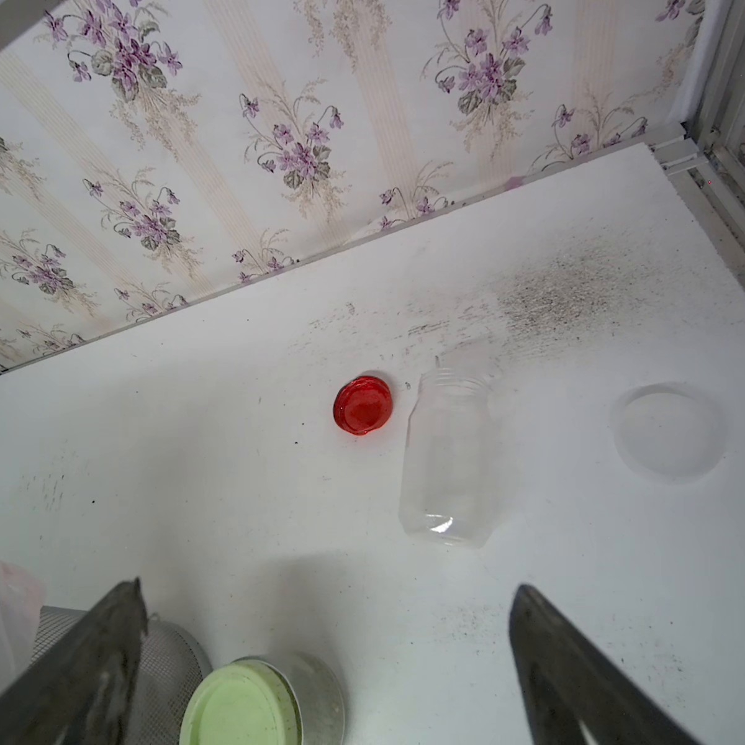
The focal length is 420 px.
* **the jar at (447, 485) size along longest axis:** 6.3 inches
